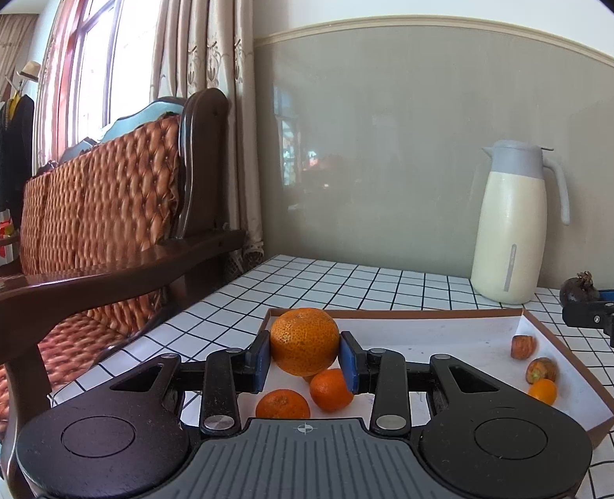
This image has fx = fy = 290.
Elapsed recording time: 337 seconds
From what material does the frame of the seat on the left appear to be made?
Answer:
Dark wood.
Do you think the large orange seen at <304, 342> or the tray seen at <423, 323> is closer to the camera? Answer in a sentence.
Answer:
The large orange is closest.
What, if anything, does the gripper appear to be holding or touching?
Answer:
An orange.
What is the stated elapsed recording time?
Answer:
337 seconds.
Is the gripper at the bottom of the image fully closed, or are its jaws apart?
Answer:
Its jaws are apart.
